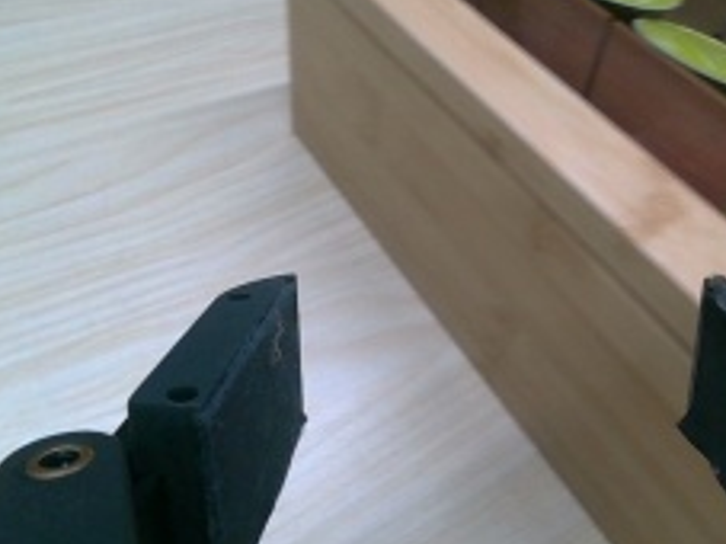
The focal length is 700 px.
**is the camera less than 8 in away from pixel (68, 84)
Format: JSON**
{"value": false}

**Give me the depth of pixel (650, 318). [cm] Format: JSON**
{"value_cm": 14}

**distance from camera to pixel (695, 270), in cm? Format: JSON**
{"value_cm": 13}

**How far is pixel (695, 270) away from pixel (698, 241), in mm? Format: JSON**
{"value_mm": 9}

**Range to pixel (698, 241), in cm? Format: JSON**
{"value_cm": 14}

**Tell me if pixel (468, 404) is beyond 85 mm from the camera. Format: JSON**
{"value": true}

